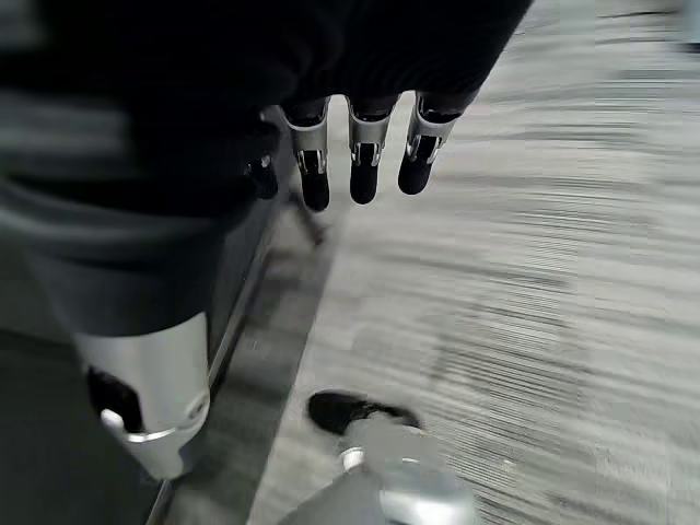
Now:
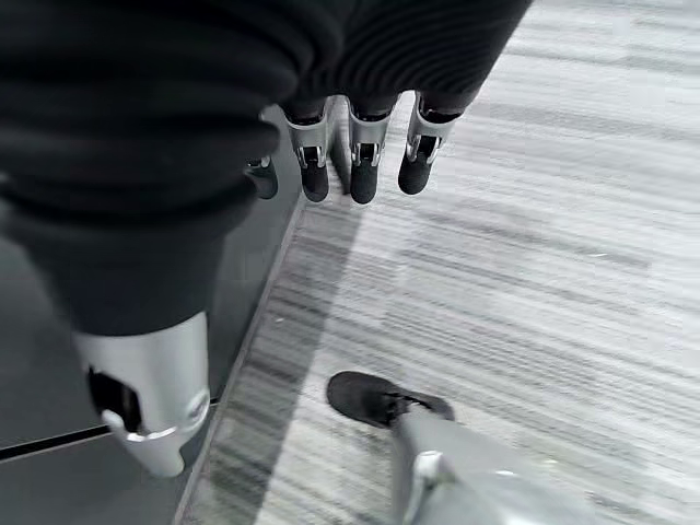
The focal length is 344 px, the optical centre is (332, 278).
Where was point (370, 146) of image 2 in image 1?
on the gripper
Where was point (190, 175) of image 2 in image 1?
on the gripper
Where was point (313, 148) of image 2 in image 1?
on the gripper
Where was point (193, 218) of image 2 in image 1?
on the gripper
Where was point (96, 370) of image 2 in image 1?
on the gripper
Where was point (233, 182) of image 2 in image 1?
on the gripper
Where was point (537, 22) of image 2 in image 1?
hidden
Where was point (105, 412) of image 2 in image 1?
on the gripper
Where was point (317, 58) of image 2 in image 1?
on the gripper
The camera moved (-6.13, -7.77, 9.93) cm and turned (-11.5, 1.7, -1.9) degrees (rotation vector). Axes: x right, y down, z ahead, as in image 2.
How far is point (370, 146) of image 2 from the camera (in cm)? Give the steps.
Same point in image 1: it moves with the camera, so can't triangulate
Depth ≈ 15.8 cm
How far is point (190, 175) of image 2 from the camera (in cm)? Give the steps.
Same point in image 1: it moves with the camera, so can't triangulate
Depth ≈ 6.1 cm
